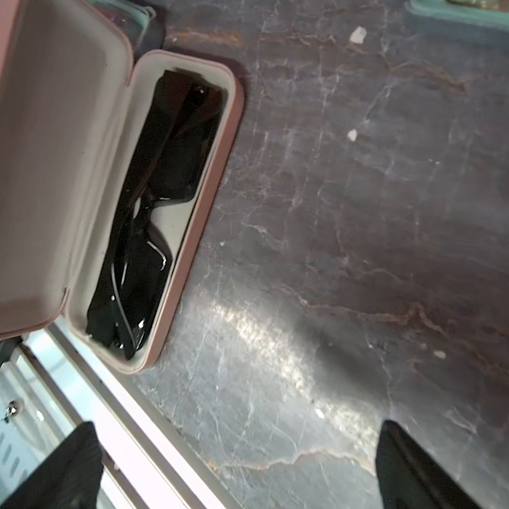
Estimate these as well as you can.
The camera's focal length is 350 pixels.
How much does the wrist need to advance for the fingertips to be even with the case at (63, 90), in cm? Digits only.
12.6
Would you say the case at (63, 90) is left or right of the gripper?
left
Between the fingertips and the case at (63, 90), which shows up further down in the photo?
the fingertips
